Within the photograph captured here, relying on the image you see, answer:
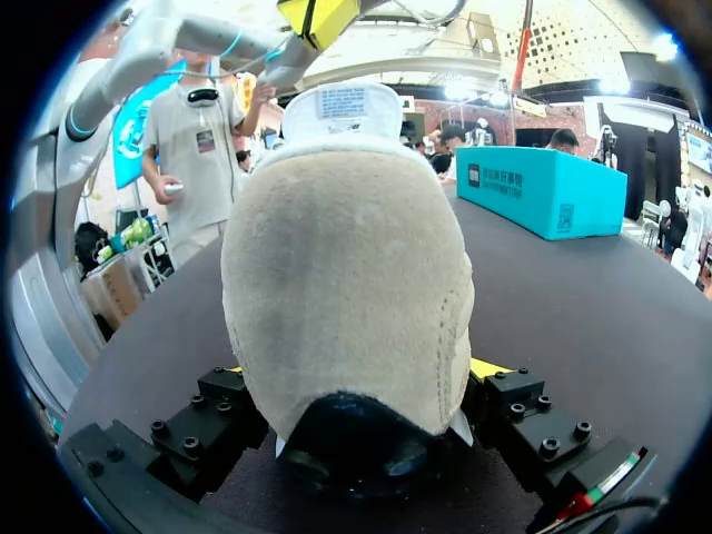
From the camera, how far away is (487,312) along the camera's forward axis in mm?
172

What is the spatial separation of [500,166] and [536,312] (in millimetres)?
336

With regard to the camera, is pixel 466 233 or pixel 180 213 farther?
pixel 180 213

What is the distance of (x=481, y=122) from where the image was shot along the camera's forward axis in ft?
11.44

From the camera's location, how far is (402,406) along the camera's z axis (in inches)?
1.99

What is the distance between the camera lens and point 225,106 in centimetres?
68.8

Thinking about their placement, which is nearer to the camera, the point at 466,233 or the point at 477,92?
the point at 466,233

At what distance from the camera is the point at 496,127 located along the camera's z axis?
4.42m

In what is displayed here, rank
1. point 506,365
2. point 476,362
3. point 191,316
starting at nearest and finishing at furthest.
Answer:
point 476,362 → point 506,365 → point 191,316

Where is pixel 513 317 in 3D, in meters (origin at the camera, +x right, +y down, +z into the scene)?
(0.113, 0.035, 0.160)

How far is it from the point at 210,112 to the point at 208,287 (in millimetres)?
894

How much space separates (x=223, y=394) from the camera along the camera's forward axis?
6.3 centimetres

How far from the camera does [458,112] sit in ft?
15.49

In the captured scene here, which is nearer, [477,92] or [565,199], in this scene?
[565,199]

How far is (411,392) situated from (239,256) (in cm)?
5.3

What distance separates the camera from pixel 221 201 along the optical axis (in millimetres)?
750

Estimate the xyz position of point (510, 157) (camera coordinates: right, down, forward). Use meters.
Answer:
(0.249, -0.210, 0.331)

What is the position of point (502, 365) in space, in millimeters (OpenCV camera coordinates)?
(82, 58, 123)

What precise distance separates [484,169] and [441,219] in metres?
0.49

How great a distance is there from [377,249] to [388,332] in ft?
0.06

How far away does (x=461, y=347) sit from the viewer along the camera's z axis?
0.199 feet

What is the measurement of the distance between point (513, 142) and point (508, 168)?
6037 mm

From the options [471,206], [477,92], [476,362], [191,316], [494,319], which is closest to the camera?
[476,362]
